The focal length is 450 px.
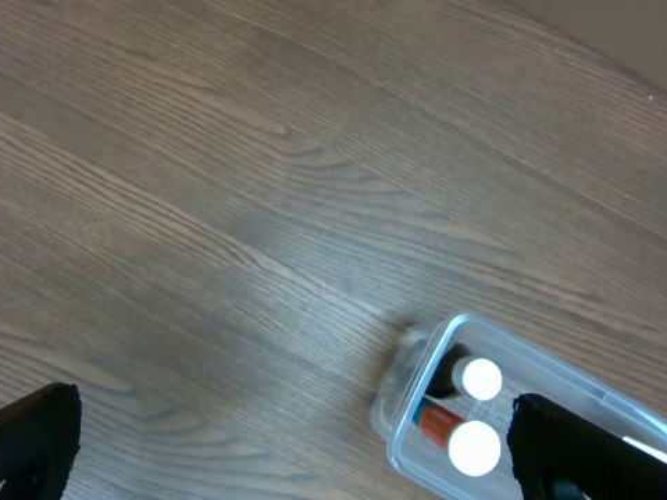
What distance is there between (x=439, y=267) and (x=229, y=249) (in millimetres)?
208

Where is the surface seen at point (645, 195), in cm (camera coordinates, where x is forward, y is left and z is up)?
(52.3, -34.1, 6.0)

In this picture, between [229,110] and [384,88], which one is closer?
[229,110]

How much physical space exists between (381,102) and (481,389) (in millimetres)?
294

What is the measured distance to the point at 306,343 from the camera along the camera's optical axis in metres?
0.424

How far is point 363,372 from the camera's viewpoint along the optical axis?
432 mm

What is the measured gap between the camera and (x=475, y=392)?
1.088 feet

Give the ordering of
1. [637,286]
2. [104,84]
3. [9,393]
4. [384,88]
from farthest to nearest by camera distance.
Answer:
[637,286] → [384,88] → [104,84] → [9,393]

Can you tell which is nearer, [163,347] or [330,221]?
[163,347]

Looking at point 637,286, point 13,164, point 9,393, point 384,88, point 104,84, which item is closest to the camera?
point 9,393

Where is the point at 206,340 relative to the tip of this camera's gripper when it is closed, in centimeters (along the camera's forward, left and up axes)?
(31.0, 10.7, -4.9)

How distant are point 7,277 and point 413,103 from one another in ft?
1.394

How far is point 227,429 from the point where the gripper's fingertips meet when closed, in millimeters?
341

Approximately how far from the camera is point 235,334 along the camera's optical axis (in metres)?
0.411

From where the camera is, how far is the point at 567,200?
19.77 inches

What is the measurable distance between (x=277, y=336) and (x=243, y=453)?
108 mm

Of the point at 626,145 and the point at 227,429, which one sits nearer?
the point at 227,429

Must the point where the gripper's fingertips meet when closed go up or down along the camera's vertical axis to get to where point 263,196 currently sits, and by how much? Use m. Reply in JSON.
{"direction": "up", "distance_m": 0.086}

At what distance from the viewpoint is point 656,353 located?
19.70 inches

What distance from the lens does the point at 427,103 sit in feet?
1.584

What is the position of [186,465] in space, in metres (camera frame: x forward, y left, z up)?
(0.388, 0.130, -0.192)

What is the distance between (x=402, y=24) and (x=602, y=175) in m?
0.272

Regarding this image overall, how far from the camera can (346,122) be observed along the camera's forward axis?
18.13 inches

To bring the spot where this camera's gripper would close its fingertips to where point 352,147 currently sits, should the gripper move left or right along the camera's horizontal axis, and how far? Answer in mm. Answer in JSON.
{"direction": "right", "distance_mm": 27}

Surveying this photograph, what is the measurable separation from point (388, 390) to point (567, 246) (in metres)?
0.245

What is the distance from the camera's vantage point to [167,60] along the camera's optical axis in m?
0.430

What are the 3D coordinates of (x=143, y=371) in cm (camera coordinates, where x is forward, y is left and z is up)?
(39.0, 17.0, -10.9)
